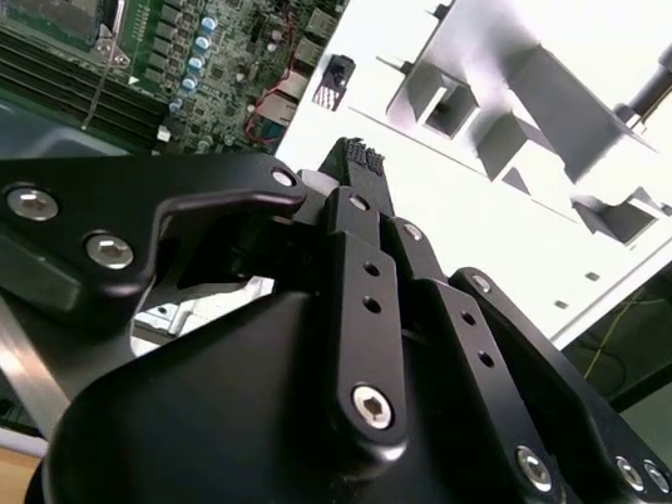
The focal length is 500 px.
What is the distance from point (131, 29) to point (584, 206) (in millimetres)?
354

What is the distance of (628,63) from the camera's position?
333 mm

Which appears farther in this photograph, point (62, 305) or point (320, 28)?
point (320, 28)

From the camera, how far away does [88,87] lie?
32.8 cm

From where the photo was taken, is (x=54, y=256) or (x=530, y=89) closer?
(x=54, y=256)

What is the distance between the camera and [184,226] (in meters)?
0.10

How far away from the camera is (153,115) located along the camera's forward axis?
1.117ft

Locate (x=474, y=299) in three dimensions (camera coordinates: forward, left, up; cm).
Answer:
(12.6, -3.4, -1.2)

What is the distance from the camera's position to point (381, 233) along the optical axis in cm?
13.8

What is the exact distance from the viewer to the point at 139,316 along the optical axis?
0.26m

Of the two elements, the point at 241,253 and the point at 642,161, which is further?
the point at 642,161

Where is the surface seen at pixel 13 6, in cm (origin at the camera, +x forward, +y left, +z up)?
(29.6, 19.8, 15.0)

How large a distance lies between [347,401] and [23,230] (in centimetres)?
5.2

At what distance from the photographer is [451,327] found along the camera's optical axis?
9.9 centimetres

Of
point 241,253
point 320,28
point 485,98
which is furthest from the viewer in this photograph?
point 485,98

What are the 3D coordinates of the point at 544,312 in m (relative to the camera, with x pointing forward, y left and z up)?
(0.483, -0.200, -0.059)

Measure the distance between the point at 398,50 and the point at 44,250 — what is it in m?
0.31

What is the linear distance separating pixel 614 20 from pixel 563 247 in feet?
0.60

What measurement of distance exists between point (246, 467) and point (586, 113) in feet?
0.83

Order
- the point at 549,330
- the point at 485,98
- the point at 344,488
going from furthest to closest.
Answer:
1. the point at 549,330
2. the point at 485,98
3. the point at 344,488

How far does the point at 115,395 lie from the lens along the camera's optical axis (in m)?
0.06

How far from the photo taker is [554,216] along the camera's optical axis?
1.361ft

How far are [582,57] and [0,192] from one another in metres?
0.35
